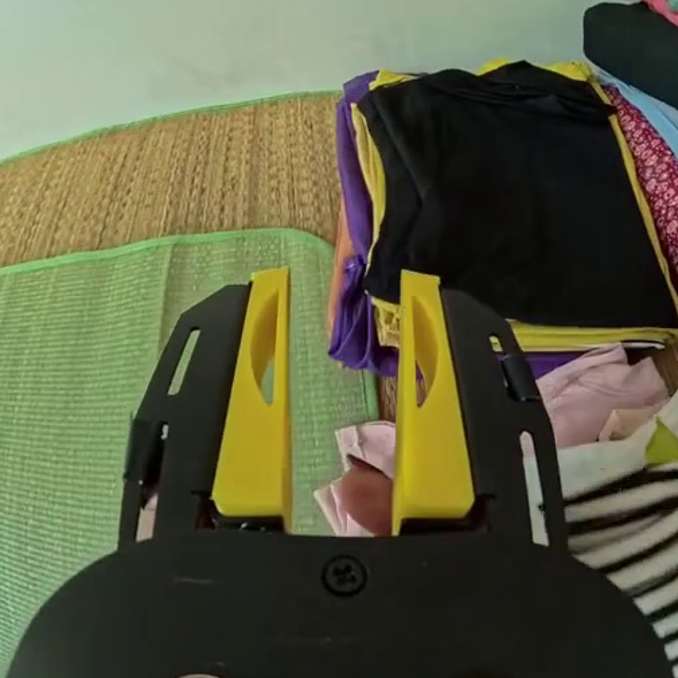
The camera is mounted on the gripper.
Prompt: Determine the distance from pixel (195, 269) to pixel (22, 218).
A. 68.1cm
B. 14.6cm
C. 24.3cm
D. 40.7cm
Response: D

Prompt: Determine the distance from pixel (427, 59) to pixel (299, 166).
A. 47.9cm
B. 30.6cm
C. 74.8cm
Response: B

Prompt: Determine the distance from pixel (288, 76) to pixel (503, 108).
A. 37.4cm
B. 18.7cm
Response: A

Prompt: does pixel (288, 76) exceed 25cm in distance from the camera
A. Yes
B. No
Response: A

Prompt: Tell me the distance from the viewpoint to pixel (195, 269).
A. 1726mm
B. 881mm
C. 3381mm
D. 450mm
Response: D

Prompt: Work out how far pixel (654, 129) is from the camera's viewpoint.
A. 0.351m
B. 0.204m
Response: A

